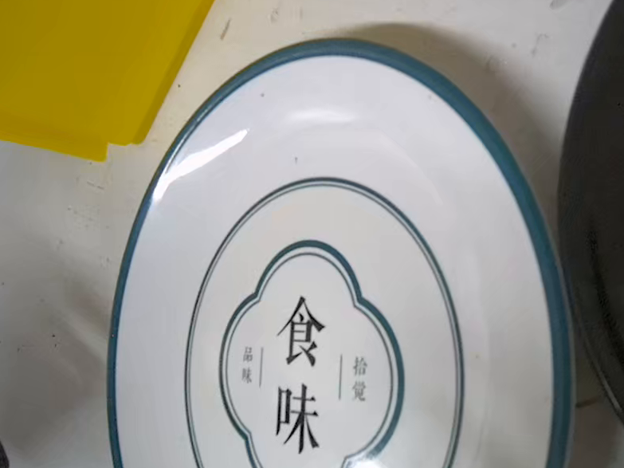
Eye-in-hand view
Operator: Work out how far the spot at 620,194 is from the camera's viewpoint. Use centimetres.
Robot: 10 cm.
Operator: How far would I have to move to get from the spot at 18,69 to the spot at 120,357 in a straight line? Use centimetres.
Robot: 10 cm.
Operator: Estimate depth: the spot at 237,296. Use centimetres.
Robot: 20 cm.
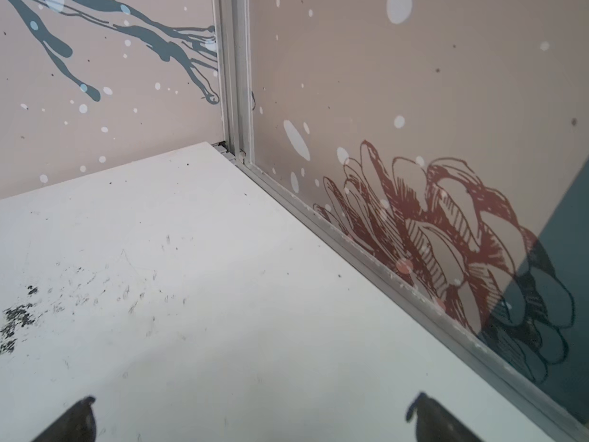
Operator: Work out how far the spot at 41,244 is from the camera's viewpoint. Use centimetres.
Robot: 31 cm.
Operator: How far would I have to move to get from the spot at 41,244 to the spot at 191,132 in a straight line? Use centimetres.
Robot: 27 cm.
Operator: Estimate depth: the spot at 303,228. Use centimetres.
Robot: 36 cm.
